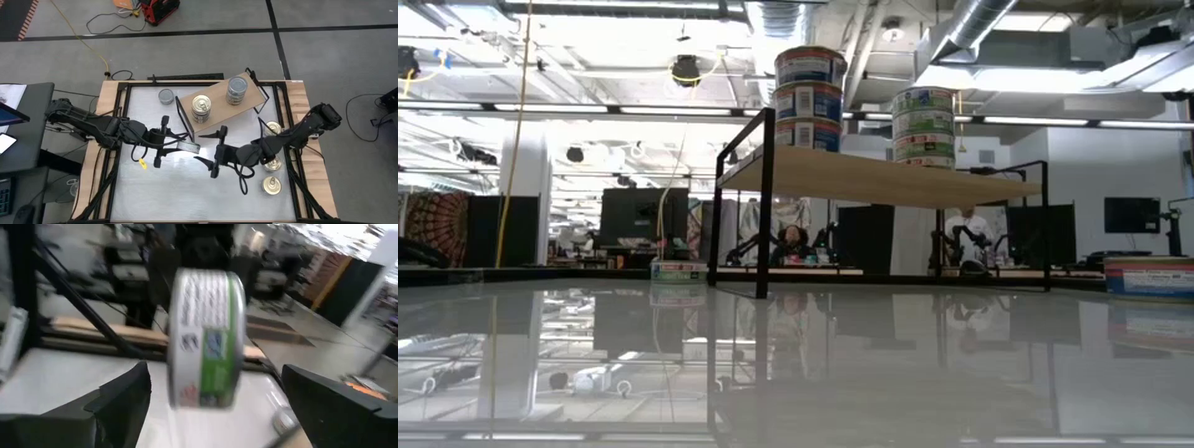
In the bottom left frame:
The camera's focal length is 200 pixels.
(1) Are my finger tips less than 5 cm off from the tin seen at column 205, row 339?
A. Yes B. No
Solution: A
